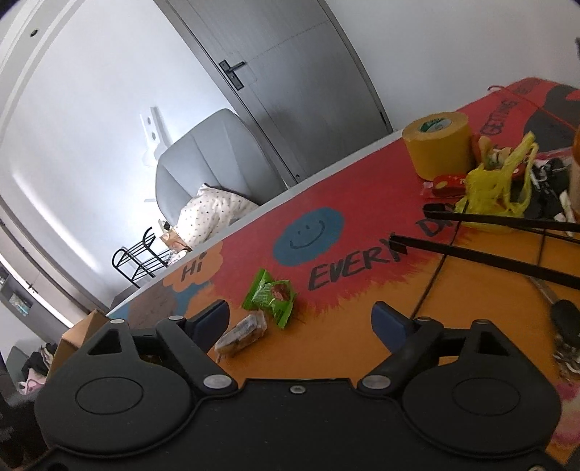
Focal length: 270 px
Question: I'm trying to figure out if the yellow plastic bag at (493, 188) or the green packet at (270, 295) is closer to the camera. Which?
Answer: yellow plastic bag

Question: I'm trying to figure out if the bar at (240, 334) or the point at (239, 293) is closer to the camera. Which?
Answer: bar at (240, 334)

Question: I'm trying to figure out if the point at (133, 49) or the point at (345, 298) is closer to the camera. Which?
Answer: point at (345, 298)

